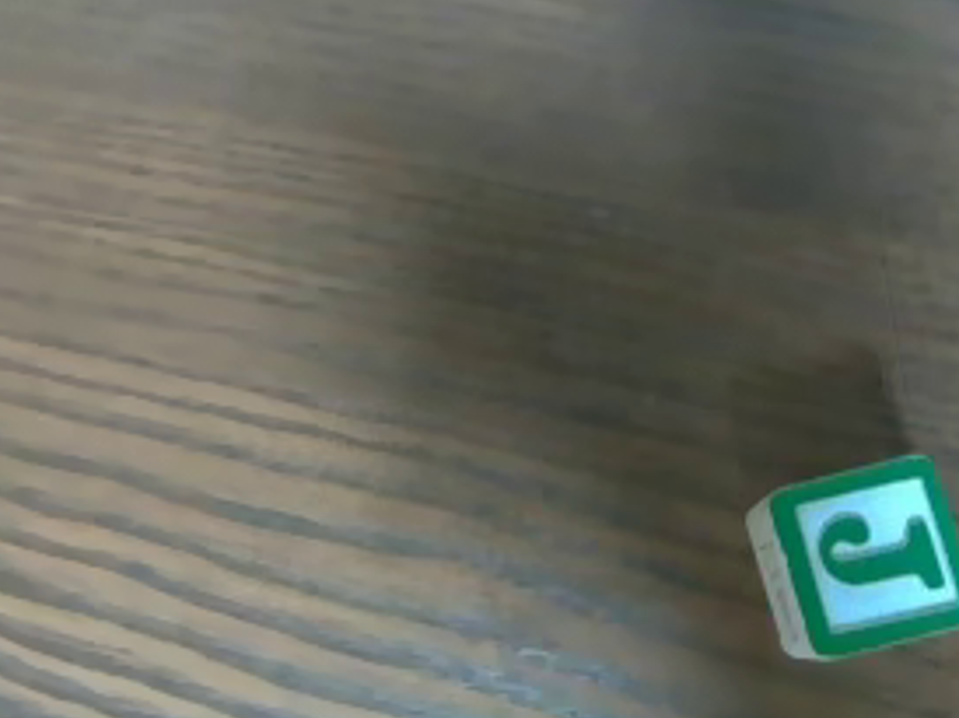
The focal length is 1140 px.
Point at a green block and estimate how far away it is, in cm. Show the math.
Pixel: (855, 534)
Opposite edges: (840, 473), (885, 646)
Size in the image = √((885 - 840)² + (646 - 473)²) = 179 px
True size ≈ 3.0 cm
Distance from the camera = focal length × true size / size in the image = 1140 × 3.0 / 179 = 19.1 cm
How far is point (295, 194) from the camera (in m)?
0.258
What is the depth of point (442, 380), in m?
0.244
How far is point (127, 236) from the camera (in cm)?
26.1
